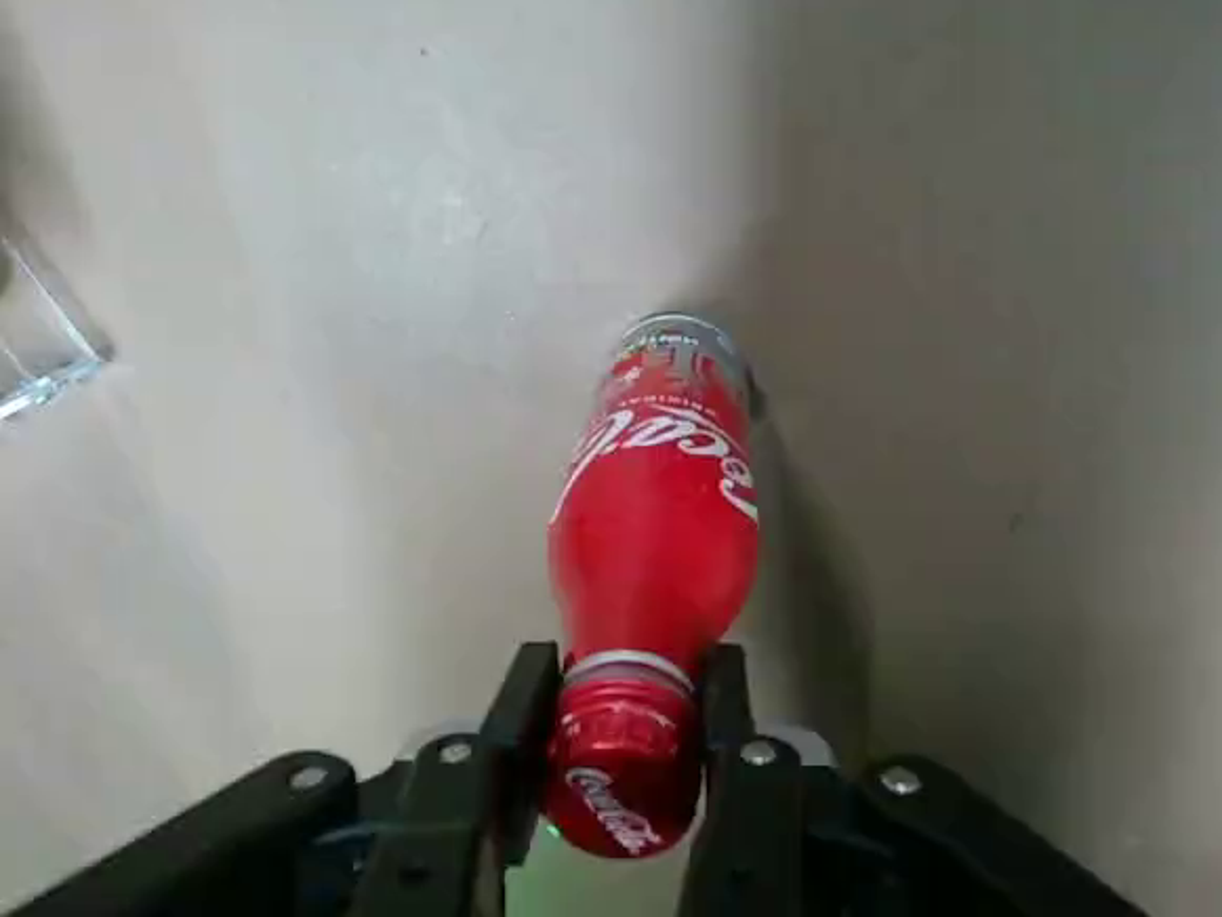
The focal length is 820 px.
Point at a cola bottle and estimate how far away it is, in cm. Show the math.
Position in the image: (650, 520)
Endpoints: (553, 584), (748, 587)
Size in pixels = sqrt((748 - 553)^2 + (587 - 584)^2) = 195 px
Physical size: about 4.3 cm
Distance = focal length * physical size / size in pixels = 820 * 4.3 / 195 = 18.1 cm
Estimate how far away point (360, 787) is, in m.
0.11
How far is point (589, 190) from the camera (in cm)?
27.2
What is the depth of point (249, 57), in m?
0.27
